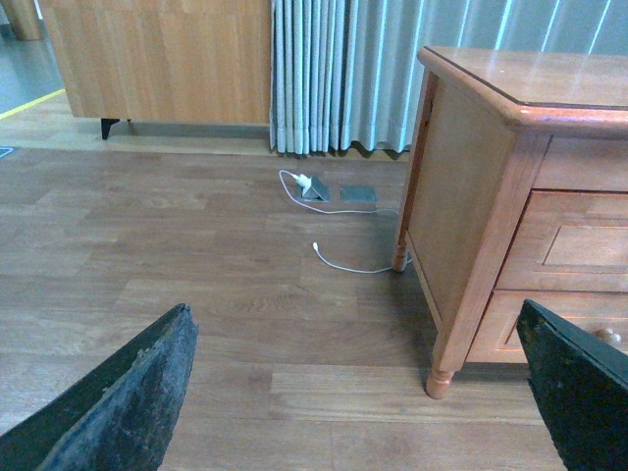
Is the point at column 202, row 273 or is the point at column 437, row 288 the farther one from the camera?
The point at column 202, row 273 is deeper.
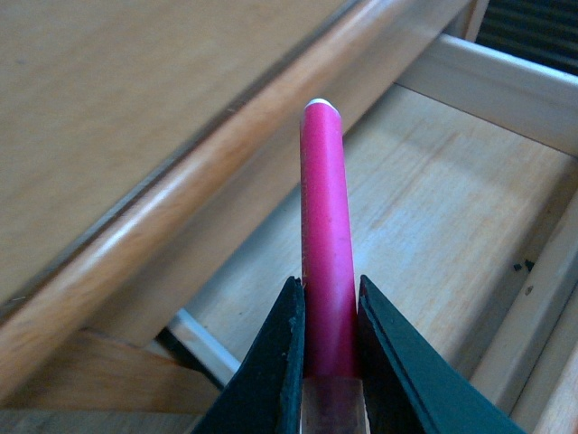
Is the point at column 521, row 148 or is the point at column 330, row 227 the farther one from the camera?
The point at column 521, row 148 is deeper.
